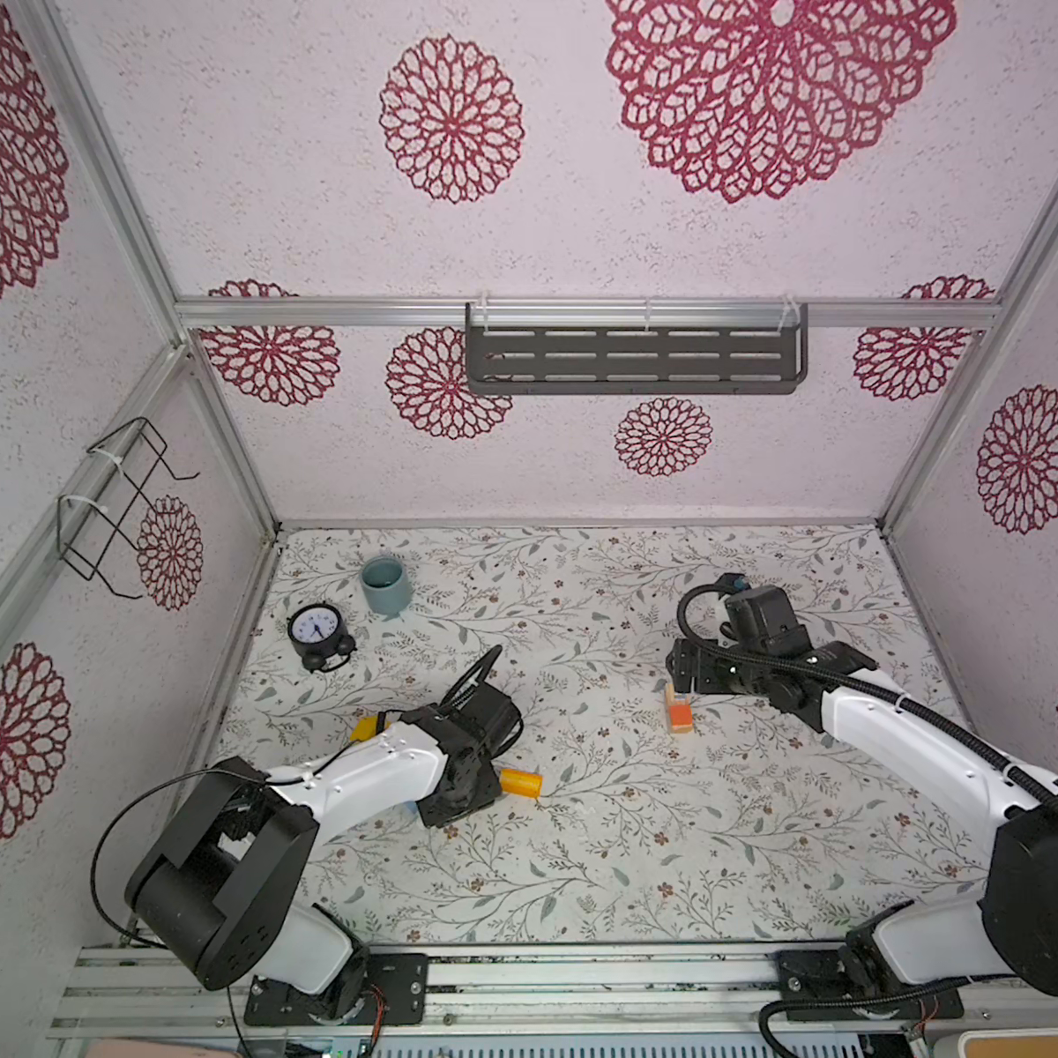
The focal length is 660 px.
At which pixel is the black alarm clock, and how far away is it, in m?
(317, 631), 1.049 m
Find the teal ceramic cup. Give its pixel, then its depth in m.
(387, 580), 1.105 m
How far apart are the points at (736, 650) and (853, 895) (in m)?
0.36
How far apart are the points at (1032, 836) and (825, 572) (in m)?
0.79
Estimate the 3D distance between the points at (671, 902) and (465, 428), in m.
0.79
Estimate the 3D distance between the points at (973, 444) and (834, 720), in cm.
72.5
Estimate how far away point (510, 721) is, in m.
0.76
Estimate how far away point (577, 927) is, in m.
0.80
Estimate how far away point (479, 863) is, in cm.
84.8
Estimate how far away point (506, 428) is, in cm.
113.2
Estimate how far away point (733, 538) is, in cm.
122.7
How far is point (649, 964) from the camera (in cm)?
78.6
